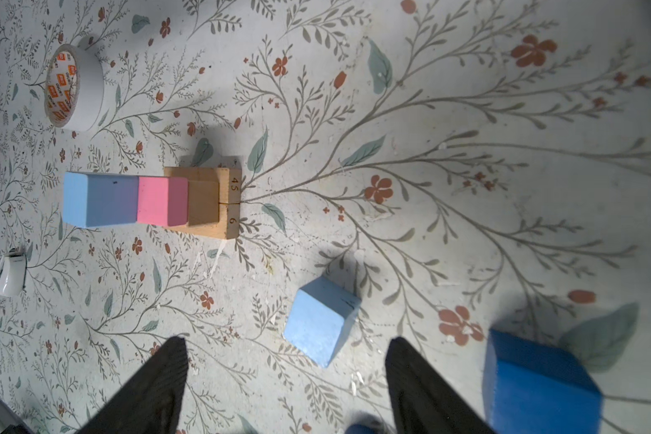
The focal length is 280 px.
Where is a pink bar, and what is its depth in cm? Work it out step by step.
Position in the image: (161, 192)
Opposite edges: (137, 200), (187, 201)
Apparent span = sqrt((187 - 137)**2 + (201 - 200)**2) = 50 px
Actual span ~ 3.3 cm
Distance from the camera = focal length * actual span / apparent span = 280 * 3.3 / 50 = 18.5 cm
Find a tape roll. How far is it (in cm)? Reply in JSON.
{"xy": [78, 70], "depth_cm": 30.2}
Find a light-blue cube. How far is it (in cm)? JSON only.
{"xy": [321, 317], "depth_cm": 14.8}
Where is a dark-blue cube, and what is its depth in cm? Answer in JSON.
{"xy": [544, 400], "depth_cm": 10.2}
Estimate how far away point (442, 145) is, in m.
0.146
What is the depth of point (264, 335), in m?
0.203
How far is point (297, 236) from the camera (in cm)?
19.0
